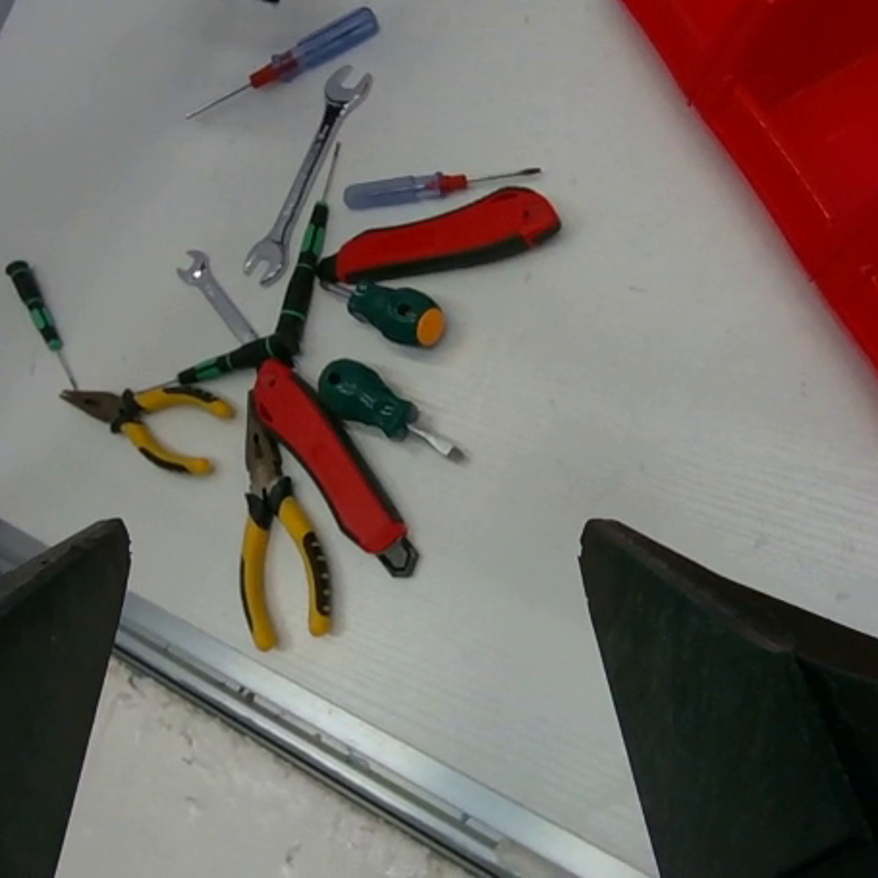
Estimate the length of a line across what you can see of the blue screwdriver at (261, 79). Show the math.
True span ≈ 16.5 cm
Opposite edges: (190, 119), (374, 17)
Apparent span = √((374 − 190)² + (119 − 17)²) = 210 px
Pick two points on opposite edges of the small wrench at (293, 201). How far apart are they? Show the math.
True span ≈ 14.0 cm
Opposite edges: (264, 264), (347, 87)
Apparent span = √((347 − 264)² + (264 − 87)²) = 195 px
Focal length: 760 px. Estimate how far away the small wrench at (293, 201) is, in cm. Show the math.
Depth = focal length × true span ÷ apparent span = 760 × 14.0 ÷ 195 = 54.6 cm
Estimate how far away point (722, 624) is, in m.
0.09
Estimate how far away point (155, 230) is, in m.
0.58
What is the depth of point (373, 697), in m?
0.41
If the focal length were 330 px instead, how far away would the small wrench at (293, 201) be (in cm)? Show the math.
Depth = focal length × true span ÷ apparent span = 330 × 14.0 ÷ 195 = 23.7 cm
